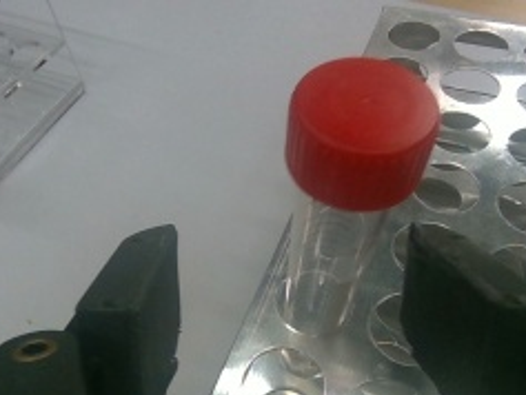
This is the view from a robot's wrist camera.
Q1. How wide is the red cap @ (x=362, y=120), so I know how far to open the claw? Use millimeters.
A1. Looks like 20 mm.

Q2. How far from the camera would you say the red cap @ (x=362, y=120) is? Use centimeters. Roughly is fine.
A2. Around 6 cm.

